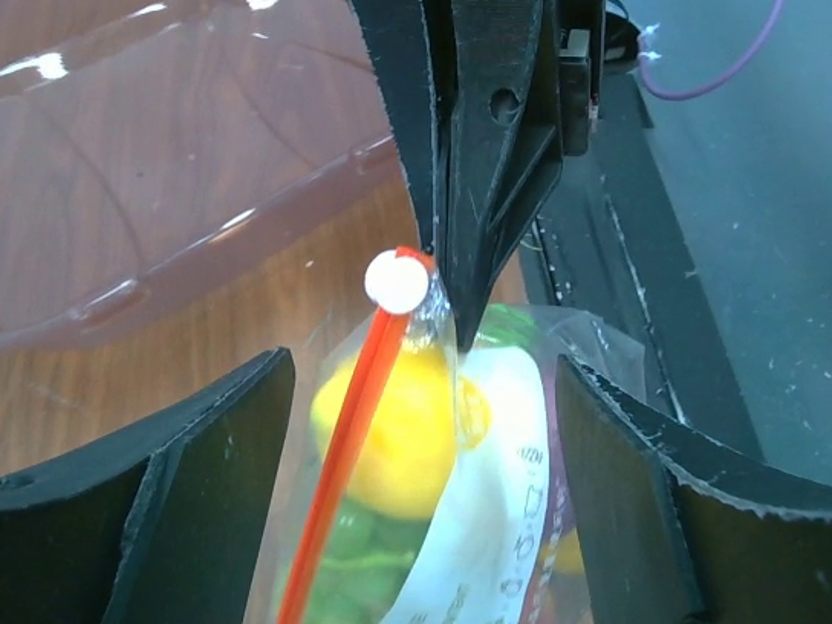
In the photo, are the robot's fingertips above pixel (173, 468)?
Yep.

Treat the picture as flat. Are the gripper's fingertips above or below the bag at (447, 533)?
Above.

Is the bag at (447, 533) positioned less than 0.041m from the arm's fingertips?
Nope.

